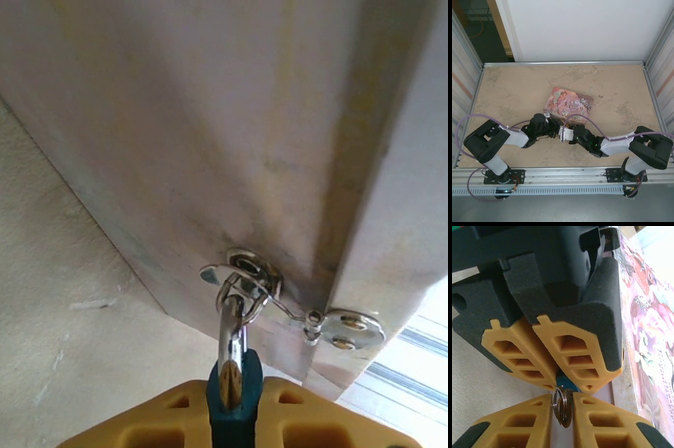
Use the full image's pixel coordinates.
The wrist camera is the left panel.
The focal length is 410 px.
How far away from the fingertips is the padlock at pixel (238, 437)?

2.2cm

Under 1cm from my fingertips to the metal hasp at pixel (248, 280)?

Nope

